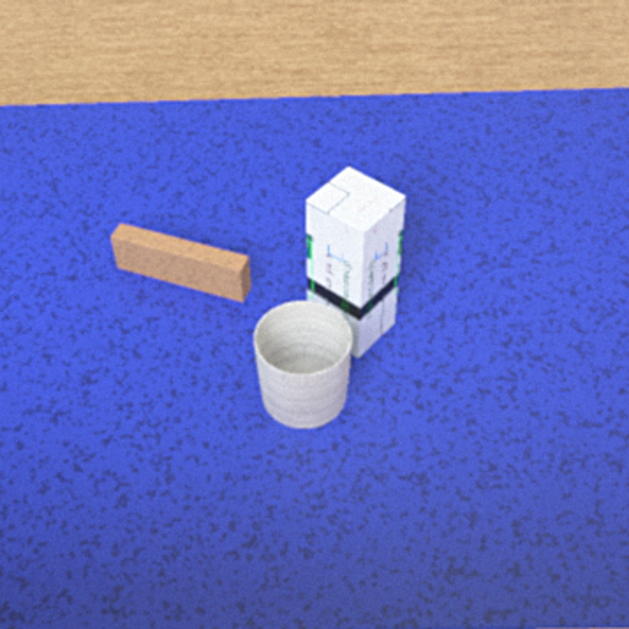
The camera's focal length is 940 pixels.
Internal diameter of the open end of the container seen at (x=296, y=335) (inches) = 3.1 inches
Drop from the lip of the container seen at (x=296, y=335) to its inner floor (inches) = 3.0 inches
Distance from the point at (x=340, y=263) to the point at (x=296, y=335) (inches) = 3.3 inches
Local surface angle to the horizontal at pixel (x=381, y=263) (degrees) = 90 degrees
